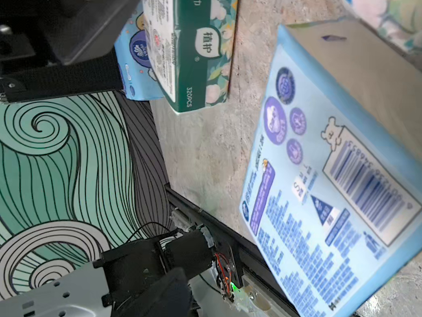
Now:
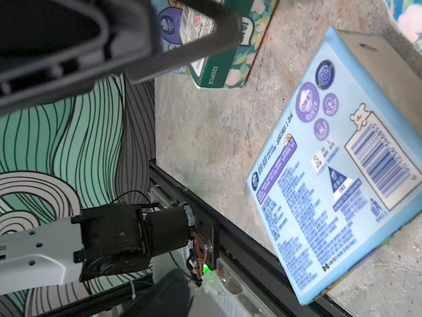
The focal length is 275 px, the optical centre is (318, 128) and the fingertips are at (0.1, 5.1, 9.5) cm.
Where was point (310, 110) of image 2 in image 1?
[279, 130]
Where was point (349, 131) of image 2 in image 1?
[324, 152]
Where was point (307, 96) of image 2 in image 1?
[273, 113]
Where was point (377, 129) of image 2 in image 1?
[355, 147]
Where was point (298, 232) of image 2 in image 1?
[296, 268]
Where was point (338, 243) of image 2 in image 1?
[339, 281]
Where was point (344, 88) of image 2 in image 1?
[308, 100]
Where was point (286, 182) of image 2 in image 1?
[273, 212]
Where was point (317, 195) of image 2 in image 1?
[306, 228]
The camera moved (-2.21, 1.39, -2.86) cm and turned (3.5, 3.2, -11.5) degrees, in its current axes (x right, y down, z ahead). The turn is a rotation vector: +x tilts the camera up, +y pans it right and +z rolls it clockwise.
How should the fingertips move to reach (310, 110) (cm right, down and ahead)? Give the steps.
Match in image 1: (279, 130)
Lens distortion: small
Corrected for the turn = (279, 130) rotated by (-3.5, -3.2, 11.5) degrees = (262, 137)
Shift in x = 262 − 310 = -48 px
Pixels from centre = 262 − 318 = -56 px
Depth = (focal length × move right − pixels from centre × move ahead) ÷ shift = (275 × (-2.21) − (-56) × (-2.86)) ÷ (-48) = (-607.75 − 160.16) ÷ (-48) = -767.91 ÷ (-48) = 16.0 cm
Right of the camera ≈ -0.4 cm
Down from the camera ≈ -0.9 cm
From the fingertips = (right, down, depth) − fingertips = (-0.4, -0.9, 16.0) − (0.1, 5.1, 9.5) = (-0.5, -6.0, 6.5) cm
Between the fingers? no
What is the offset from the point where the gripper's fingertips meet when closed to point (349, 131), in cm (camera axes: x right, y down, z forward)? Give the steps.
Match in image 1: (324, 152)
Lens distortion: small
Corrected for the turn = (324, 152) rotated by (-3.5, -3.2, 11.5) degrees = (302, 168)
Shift in x = 302 − 349 = -47 px
Pixels from centre = 302 − 318 = -16 px
Depth = (focal length × move right − pixels from centre × move ahead) ÷ shift = (275 × (-2.21) − (-16) × (-2.86)) ÷ (-47) = (-607.75 − 45.76) ÷ (-47) = -653.51 ÷ (-47) = 13.9 cm
Right of the camera = (x − centre x) × depth ÷ focal length = (349 − 318) × 13.9 ÷ 275 = 1.6 cm
Down from the camera = (y − centre y) × depth ÷ focal length = (131 − 128) × 13.9 ÷ 275 = 0.2 cm
From the fingertips = (right, down, depth) − fingertips = (1.6, 0.2, 13.9) − (0.1, 5.1, 9.5) = (1.5, -4.9, 4.4) cm
Between the fingers? no
